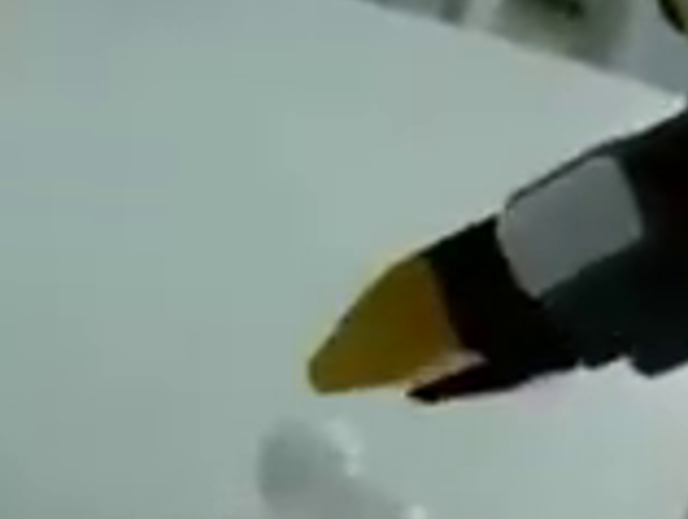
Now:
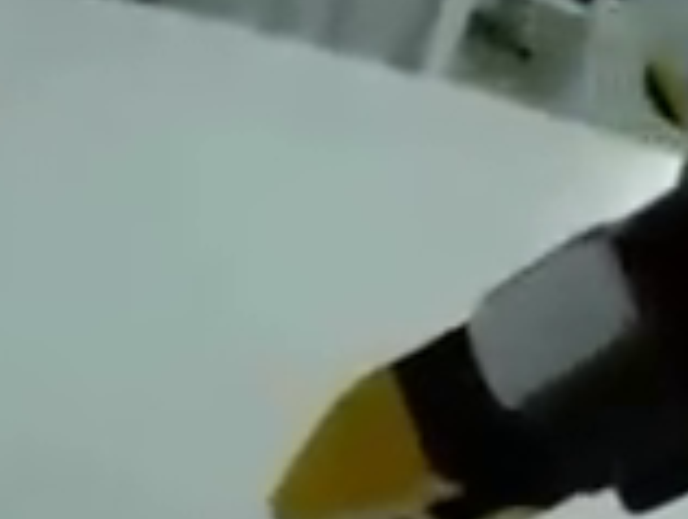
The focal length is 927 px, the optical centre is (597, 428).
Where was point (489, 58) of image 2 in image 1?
[539, 14]
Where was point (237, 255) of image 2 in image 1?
[275, 196]
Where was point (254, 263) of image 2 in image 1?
[292, 204]
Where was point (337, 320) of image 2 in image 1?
[370, 256]
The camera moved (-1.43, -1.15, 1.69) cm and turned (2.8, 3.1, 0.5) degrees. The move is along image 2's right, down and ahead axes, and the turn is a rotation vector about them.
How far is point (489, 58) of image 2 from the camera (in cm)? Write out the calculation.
Match in image 1: (539, 14)
Lens distortion: too large to triangulate
Depth ≈ 436.8 cm
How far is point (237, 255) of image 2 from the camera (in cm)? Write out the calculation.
Match in image 1: (275, 196)
Lens distortion: too large to triangulate
Depth ≈ 45.9 cm
